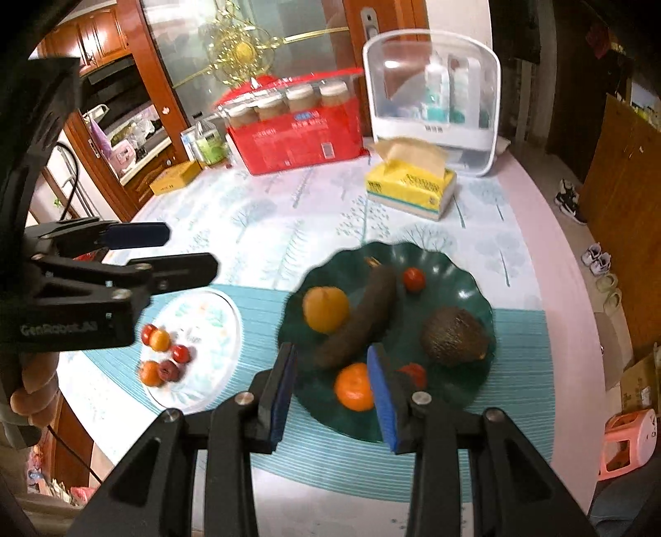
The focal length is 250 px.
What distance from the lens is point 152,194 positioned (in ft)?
4.267

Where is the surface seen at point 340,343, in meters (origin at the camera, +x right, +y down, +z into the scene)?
(0.008, 0.059, 0.246)

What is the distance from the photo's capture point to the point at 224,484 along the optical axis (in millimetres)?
43

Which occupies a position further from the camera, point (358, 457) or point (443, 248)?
point (443, 248)

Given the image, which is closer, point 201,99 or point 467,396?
point 467,396

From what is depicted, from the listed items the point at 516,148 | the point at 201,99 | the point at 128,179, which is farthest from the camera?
the point at 516,148

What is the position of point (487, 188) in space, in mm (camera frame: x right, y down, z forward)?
(305, -188, 401)

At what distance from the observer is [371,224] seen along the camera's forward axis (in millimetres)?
389

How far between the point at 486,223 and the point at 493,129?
0.625ft

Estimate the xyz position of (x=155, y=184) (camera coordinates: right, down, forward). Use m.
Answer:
(-0.600, -0.339, 0.657)

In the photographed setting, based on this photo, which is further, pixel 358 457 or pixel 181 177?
pixel 181 177

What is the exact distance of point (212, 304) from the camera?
0.353m

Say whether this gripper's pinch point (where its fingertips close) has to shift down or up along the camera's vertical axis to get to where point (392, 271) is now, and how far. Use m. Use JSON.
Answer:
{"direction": "up", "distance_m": 0.051}

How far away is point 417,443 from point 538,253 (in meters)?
0.389

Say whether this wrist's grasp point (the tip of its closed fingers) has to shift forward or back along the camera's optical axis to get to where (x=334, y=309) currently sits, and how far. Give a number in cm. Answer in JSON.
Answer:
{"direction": "forward", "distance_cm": 12.6}

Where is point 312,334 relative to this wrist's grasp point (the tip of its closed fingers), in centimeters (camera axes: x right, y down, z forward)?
(-2.3, 2.0, 15.1)

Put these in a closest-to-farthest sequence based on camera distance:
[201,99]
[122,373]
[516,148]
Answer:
[122,373], [201,99], [516,148]

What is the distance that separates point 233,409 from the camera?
0.070m

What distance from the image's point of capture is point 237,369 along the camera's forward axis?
28.4 cm

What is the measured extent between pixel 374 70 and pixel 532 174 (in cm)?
215.8

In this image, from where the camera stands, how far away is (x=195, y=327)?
0.333 metres

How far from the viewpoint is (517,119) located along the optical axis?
178.0 centimetres

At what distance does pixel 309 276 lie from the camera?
0.314 meters

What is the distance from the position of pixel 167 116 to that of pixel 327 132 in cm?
65.1

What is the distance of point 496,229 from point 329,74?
42.2cm

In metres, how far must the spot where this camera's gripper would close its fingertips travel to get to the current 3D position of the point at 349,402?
0.109

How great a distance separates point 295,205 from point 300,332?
27.1cm
